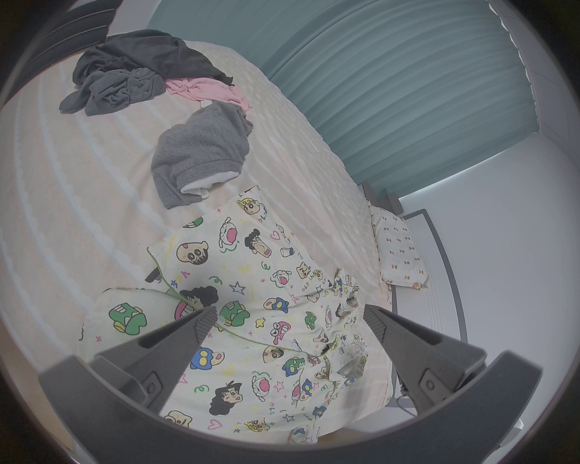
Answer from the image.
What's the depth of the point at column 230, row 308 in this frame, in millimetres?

About 221 mm

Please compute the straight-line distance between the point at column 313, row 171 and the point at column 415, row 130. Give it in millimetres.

About 1194 mm

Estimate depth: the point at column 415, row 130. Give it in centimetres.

About 95.5 cm

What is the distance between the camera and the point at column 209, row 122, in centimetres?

About 21.4 cm

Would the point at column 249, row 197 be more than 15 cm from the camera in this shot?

Yes

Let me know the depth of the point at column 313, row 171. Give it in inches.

About 25.4 in

